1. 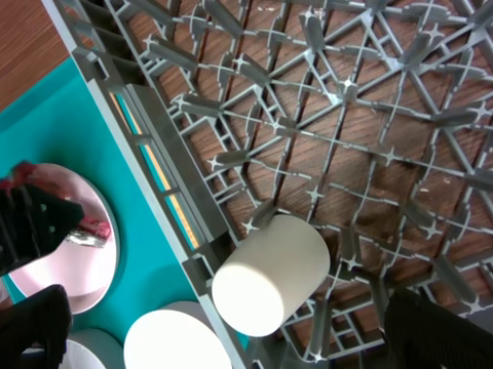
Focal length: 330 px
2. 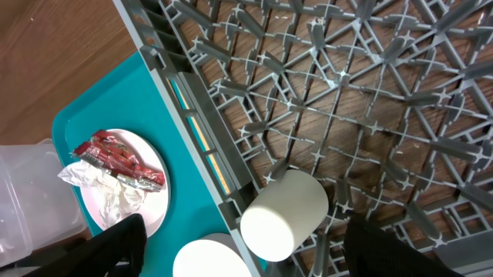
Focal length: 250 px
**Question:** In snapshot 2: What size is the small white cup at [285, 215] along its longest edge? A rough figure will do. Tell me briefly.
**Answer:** Roughly 4 in at its longest.

